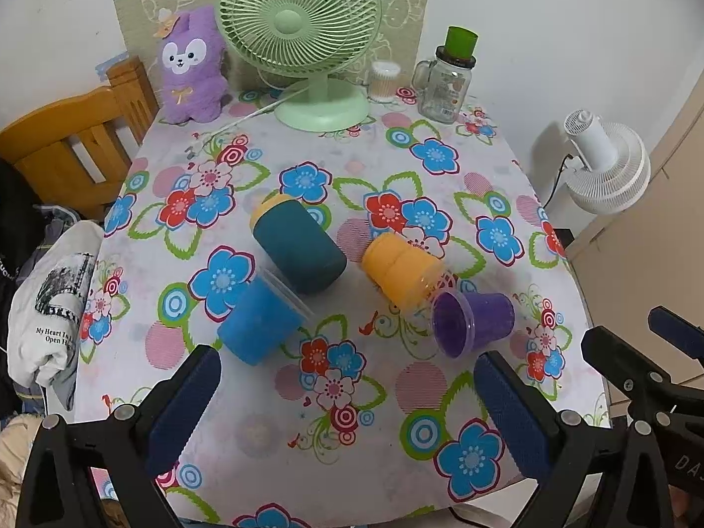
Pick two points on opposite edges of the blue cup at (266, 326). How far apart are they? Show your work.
True span ≈ 5.8 cm
Edges: (238, 300), (283, 341)
Span in pixels = √((283 − 238)² + (341 − 300)²) = 61 px
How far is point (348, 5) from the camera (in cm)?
25.9
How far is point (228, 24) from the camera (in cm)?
29.9
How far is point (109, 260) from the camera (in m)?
0.345
